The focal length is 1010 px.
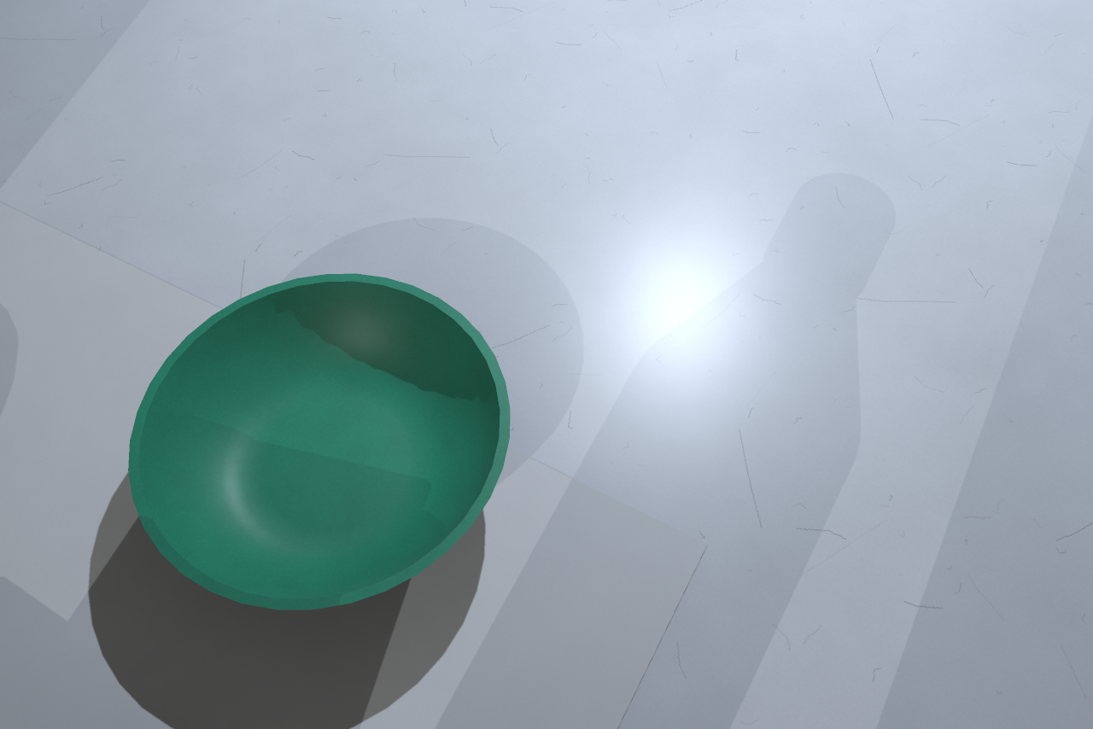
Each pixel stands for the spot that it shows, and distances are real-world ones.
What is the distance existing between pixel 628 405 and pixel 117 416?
162 millimetres

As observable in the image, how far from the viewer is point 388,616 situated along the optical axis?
28.4 centimetres

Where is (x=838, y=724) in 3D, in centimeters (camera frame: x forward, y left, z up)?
(26.7, -7.7, -9.5)

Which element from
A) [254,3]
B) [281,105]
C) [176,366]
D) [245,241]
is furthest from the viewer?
[254,3]

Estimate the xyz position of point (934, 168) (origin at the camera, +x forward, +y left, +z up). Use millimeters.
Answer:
(370, -142, 72)

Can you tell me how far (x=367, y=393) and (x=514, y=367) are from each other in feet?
0.157

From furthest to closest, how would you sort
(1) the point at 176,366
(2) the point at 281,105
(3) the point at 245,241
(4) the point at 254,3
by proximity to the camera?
1. (4) the point at 254,3
2. (2) the point at 281,105
3. (3) the point at 245,241
4. (1) the point at 176,366

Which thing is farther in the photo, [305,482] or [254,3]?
[254,3]

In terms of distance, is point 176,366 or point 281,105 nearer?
point 176,366

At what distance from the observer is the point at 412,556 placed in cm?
27.5

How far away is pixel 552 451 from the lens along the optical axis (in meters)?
0.311

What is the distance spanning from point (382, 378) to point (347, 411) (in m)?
0.015

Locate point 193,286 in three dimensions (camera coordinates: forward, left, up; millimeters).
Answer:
(348, 122, 27)

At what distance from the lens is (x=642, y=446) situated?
1.023 ft

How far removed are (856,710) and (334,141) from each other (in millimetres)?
266

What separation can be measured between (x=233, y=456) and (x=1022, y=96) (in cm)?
31.8

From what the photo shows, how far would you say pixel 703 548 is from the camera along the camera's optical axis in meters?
0.293

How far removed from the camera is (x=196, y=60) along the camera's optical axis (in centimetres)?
40.8

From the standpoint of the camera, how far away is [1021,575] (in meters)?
0.288

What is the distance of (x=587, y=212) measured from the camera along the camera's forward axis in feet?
1.188

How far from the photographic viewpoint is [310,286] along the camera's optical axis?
1.027ft

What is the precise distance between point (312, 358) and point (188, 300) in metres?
0.057

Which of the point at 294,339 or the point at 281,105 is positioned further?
the point at 281,105
